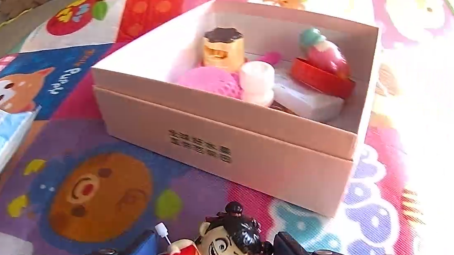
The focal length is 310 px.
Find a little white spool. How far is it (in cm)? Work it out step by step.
Location: (255, 81)
Endpoints: (240, 84), (274, 84)
Size in the image = 274 - 240 = 34 px
Actual size ≈ 2.7 cm
Distance = focal length × actual size / size in the image = 310 × 2.7 / 34 = 24.6 cm
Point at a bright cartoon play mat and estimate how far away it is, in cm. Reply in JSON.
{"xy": [94, 149], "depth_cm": 25.7}
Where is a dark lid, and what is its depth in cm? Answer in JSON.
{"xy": [223, 34], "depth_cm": 30.9}
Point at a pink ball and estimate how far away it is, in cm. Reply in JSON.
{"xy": [206, 81], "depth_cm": 26.1}
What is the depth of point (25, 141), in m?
0.28
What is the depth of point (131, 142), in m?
0.26
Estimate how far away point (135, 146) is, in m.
0.26
